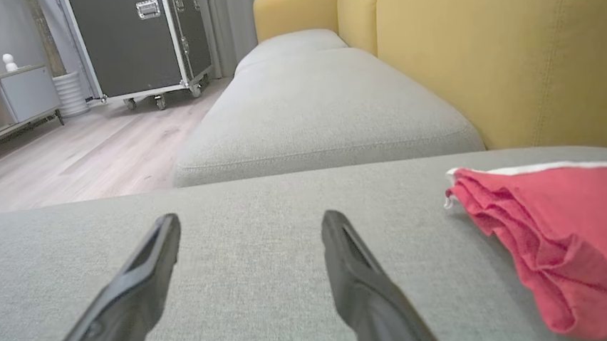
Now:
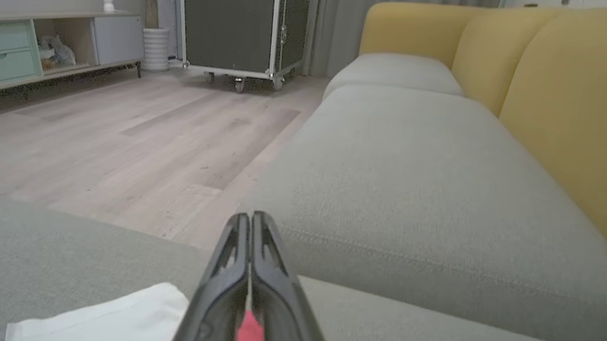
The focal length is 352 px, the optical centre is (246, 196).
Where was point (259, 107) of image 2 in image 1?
[184, 115]
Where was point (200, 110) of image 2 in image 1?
[130, 134]
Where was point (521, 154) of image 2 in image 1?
[385, 69]
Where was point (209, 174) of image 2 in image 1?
[152, 180]
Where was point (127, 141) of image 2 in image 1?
[68, 178]
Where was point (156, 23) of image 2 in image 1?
[63, 70]
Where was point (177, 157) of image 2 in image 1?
[119, 176]
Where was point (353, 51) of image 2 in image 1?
[254, 43]
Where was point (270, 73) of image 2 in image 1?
[185, 83]
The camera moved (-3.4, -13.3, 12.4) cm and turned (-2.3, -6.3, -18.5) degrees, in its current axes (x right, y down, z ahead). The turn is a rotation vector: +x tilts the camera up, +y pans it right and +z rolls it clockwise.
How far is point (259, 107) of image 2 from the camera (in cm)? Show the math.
In image 1: (184, 115)
Lens distortion: small
Corrected for the turn = (184, 115) rotated by (2.3, 6.3, 18.5) degrees = (253, 92)
Shift in y = 92 - 107 = -15 px
Pixels from centre = 92 - 196 = -104 px
Depth = (focal length · move down - pixels from centre · move ahead) / shift = (352 · (-13.3) - (-104) · 12.4) / (-15) = (-4681.6 - (-1289.6)) / (-15) = -3392 / (-15) = 226.1 cm
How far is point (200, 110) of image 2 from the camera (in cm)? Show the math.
In image 1: (130, 134)
Lens distortion: small
Corrected for the turn = (130, 134) rotated by (2.3, 6.3, 18.5) degrees = (197, 94)
Shift in y = 94 - 110 = -16 px
Pixels from centre = 94 - 196 = -102 px
Depth = (focal length · move down - pixels from centre · move ahead) / shift = (352 · (-13.3) - (-102) · 12.4) / (-16) = (-4681.6 - (-1264.8)) / (-16) = -3416.8 / (-16) = 213.6 cm
